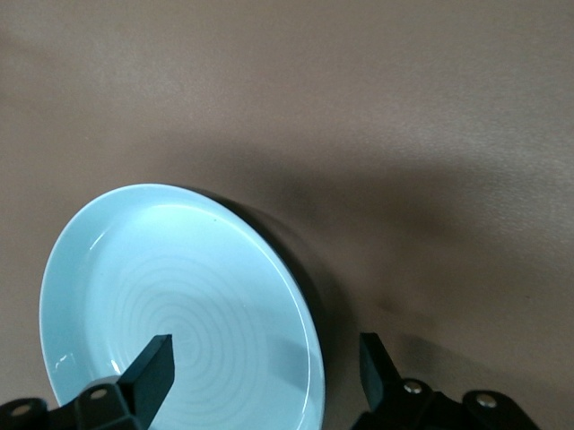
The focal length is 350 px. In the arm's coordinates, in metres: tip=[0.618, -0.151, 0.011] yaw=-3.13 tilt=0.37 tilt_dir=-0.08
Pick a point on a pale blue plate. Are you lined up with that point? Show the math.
Pale blue plate: at (152, 260)
Going straight down, the gripper lands at: (276, 332)
Gap right in the picture ~ -0.077 m
Gap up in the picture ~ 0.033 m
Picture right, in the arm's axes = (cos(yaw), sin(yaw)) = (cos(-3.13), sin(-3.13)) = (-1.000, -0.012)
Picture up, in the arm's axes = (-sin(yaw), cos(yaw)) = (0.012, -1.000)
Move = gap right * picture right + gap up * picture up = -0.077 * (-1.000, -0.012) + 0.033 * (0.012, -1.000) = (0.077, -0.032) m
Goal = tip + move = (0.618, -0.151) + (0.077, -0.032) = (0.695, -0.183) m
Distance to move = sqrt(0.077**2 + (-0.032)**2) = 0.083 m
Lined up (within 0.02 m)? 0.083 >= 0.02, so no
